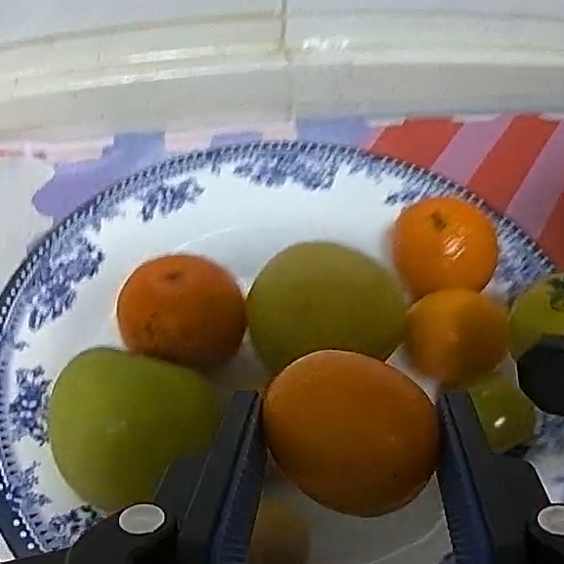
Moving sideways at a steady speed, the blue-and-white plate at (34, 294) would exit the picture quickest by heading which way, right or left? left
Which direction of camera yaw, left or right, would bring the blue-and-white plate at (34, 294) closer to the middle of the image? left
